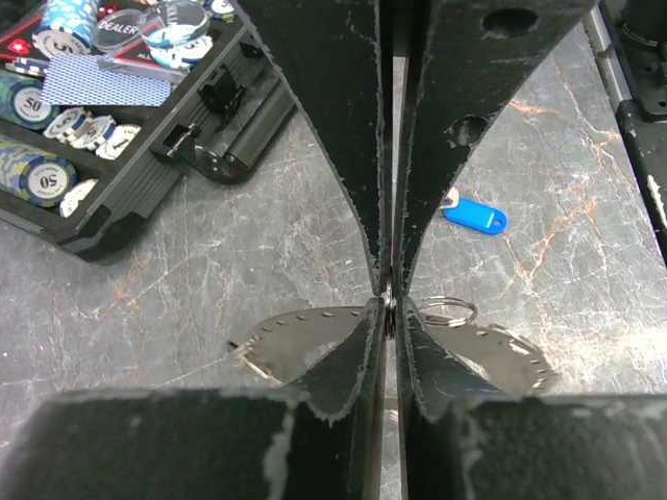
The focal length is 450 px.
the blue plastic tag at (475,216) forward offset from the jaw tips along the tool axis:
15.5 cm
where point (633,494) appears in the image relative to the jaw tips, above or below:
Below
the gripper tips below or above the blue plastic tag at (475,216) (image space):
Below
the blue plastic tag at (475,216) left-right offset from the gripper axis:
Right 6.3 cm
